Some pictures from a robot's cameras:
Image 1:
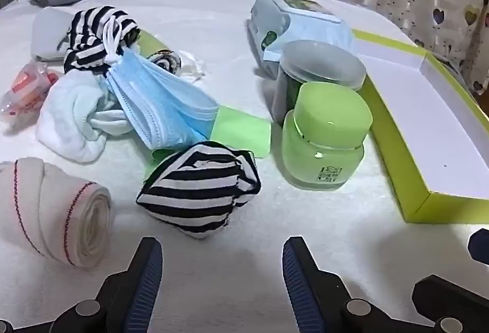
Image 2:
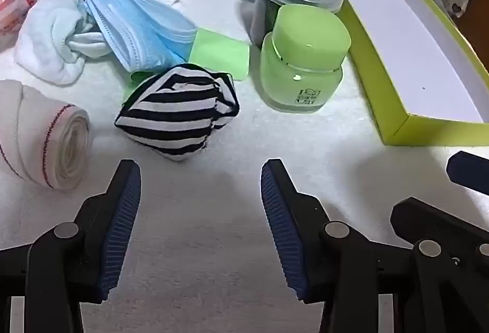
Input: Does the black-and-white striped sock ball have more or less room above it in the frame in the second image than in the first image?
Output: less
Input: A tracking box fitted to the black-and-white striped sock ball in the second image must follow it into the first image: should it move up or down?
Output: down
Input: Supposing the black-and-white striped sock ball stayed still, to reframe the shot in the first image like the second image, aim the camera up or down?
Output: down
